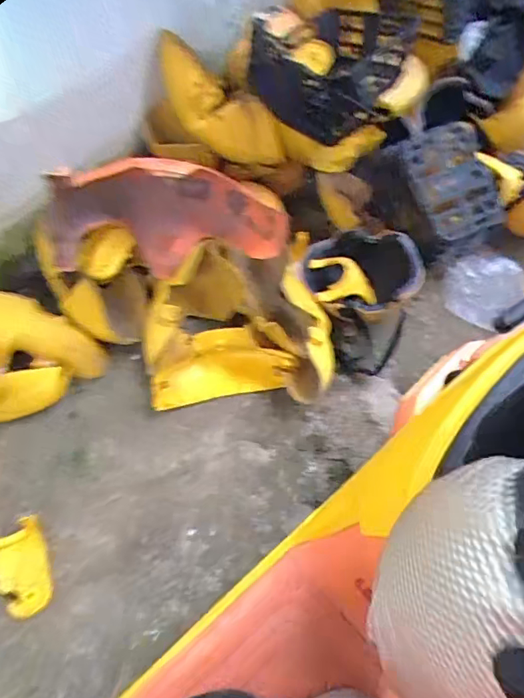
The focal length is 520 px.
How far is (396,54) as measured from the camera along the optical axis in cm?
123.7

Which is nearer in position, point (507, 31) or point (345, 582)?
point (345, 582)

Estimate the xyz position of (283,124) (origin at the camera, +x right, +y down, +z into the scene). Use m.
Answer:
(0.048, -0.495, 1.152)

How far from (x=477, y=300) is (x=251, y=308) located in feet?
1.920

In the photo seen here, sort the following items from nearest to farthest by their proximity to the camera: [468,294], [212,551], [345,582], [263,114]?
[345,582], [212,551], [263,114], [468,294]

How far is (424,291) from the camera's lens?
4.450 ft

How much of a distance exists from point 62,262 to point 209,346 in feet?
1.149

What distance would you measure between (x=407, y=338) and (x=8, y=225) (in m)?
0.947

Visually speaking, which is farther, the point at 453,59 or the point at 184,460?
the point at 453,59

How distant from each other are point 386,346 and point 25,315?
0.814m

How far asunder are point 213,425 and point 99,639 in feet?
1.480

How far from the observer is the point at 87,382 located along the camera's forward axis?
113.9 cm

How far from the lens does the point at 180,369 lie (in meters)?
1.087

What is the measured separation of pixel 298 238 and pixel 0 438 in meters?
0.814

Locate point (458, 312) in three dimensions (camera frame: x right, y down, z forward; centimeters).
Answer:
(50.5, -9.5, 134.1)

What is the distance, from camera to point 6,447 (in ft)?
3.488

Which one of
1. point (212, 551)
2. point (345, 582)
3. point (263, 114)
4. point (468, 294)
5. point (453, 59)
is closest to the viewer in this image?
point (345, 582)

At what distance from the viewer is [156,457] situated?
1.104 metres

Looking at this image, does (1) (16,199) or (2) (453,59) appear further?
(2) (453,59)

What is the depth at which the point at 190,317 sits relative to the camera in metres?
1.273

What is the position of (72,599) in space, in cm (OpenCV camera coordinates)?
(-35.0, 46.3, 96.7)

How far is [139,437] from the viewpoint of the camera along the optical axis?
1119 millimetres

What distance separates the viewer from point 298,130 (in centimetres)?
118.8
